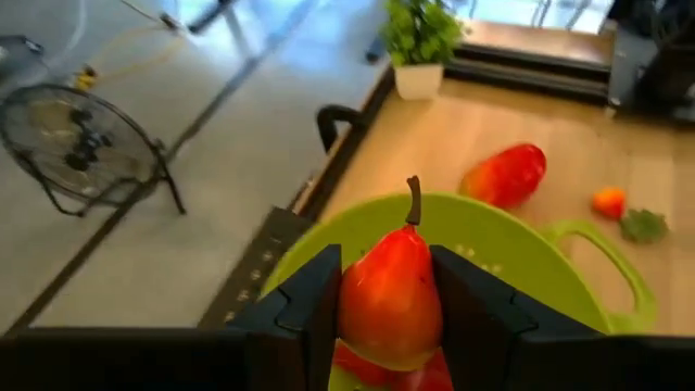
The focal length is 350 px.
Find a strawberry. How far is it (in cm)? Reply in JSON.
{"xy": [609, 199], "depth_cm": 39.3}
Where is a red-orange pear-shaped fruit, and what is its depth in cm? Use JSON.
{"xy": [389, 307], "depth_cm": 8.6}
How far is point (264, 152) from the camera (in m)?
1.692
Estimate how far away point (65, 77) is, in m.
2.296
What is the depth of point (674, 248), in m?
0.373
